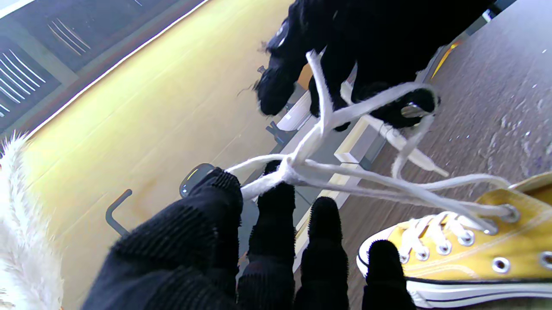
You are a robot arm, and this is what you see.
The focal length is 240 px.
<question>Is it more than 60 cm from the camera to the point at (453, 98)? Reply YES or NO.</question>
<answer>NO</answer>
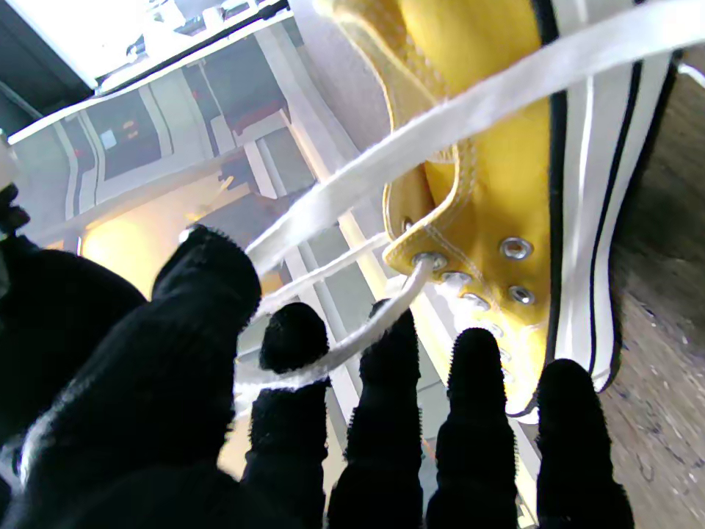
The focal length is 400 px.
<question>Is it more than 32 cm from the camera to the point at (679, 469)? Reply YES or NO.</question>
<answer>NO</answer>
